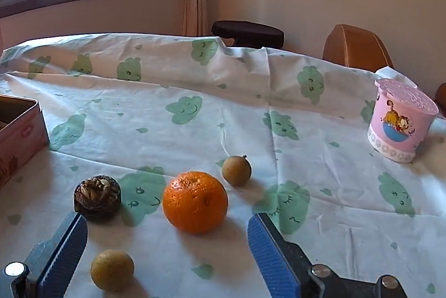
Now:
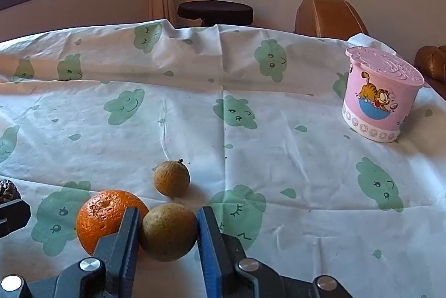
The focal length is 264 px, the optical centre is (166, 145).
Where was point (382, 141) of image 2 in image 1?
[400, 162]
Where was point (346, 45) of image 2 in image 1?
[374, 77]
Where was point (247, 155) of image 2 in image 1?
[294, 160]
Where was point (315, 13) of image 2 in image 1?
[344, 43]
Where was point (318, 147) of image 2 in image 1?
[348, 160]
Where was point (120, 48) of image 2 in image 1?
[178, 58]
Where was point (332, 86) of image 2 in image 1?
[360, 111]
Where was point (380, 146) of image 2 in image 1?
[398, 165]
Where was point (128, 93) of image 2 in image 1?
[187, 99]
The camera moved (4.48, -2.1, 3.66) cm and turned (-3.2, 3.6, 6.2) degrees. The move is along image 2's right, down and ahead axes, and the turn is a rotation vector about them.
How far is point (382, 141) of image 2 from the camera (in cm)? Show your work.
In image 1: (400, 162)
Lens distortion: too large to triangulate
Depth by eye ~ 22.3 cm
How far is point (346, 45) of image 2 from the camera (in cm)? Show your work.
In image 1: (374, 77)
Lens distortion: too large to triangulate
Depth by eye ~ 31.7 cm
